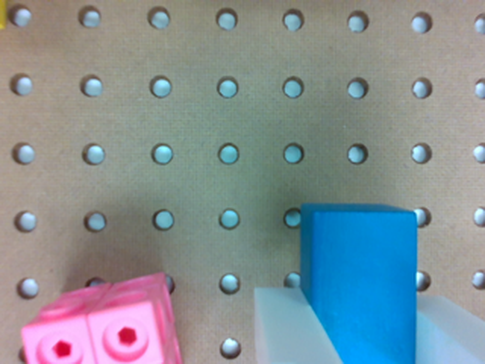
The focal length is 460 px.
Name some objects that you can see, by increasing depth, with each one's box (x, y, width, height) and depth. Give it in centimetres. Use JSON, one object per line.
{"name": "pink plastic cube", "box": [21, 284, 90, 80], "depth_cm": 13.6}
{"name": "pink plastic cube", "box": [88, 273, 94, 91], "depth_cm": 13.8}

